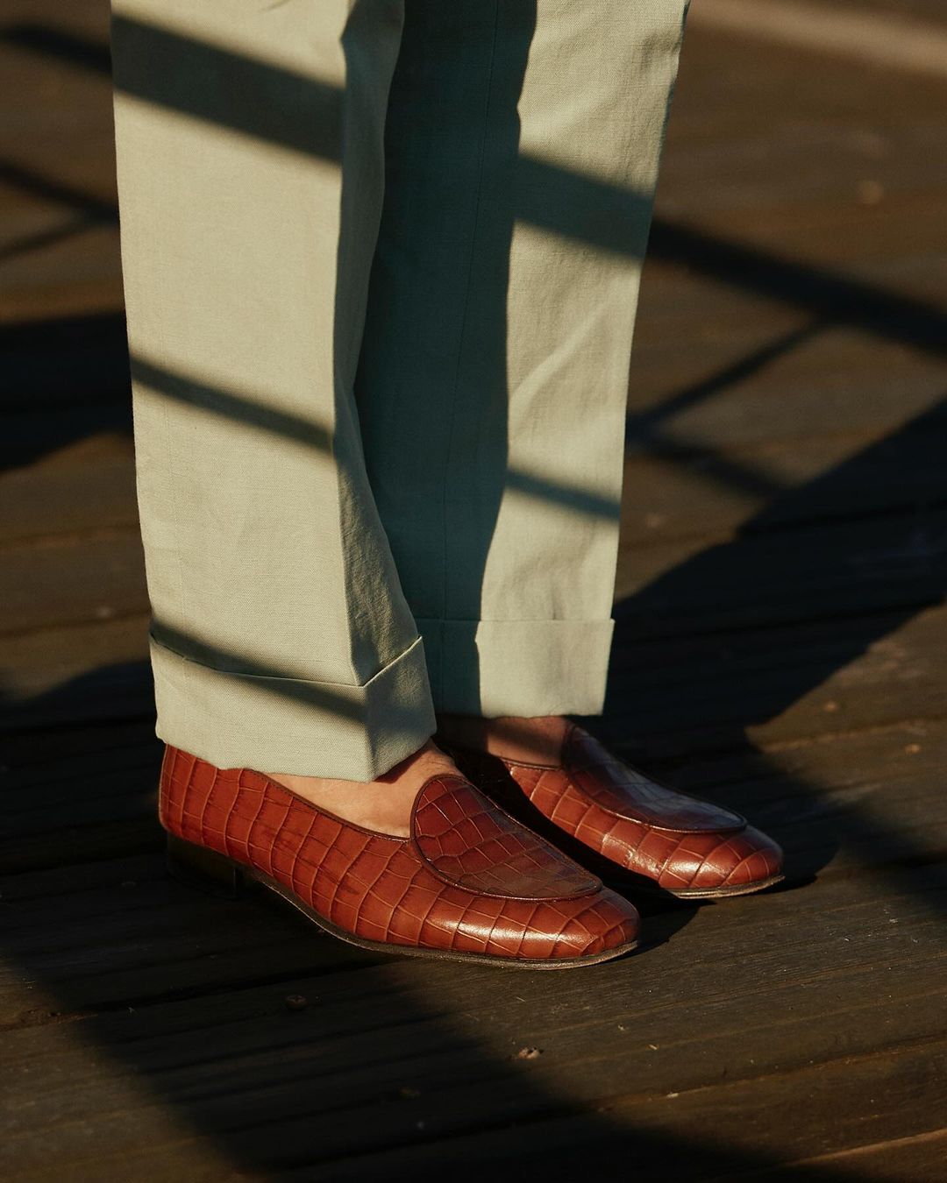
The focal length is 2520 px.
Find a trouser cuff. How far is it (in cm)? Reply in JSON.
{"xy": [293, 717], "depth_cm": 136.6}
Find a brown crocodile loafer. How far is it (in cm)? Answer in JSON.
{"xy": [393, 875], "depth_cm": 137.7}
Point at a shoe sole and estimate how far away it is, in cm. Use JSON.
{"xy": [245, 877], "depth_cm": 144.9}
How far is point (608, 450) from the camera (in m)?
1.448
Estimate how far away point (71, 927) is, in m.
1.418
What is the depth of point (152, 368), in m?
1.310
